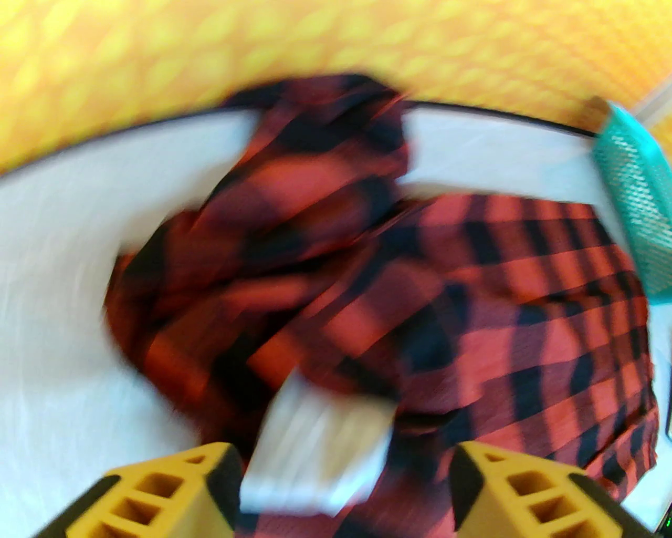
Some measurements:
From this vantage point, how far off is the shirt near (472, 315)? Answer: 24.2 centimeters
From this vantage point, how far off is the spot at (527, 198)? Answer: 31.6 centimeters
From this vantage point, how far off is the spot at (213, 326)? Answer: 17.5 centimeters
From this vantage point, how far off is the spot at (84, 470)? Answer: 14.0 centimeters
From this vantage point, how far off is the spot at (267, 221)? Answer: 20.3 centimeters
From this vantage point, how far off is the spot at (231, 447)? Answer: 8.2 centimeters
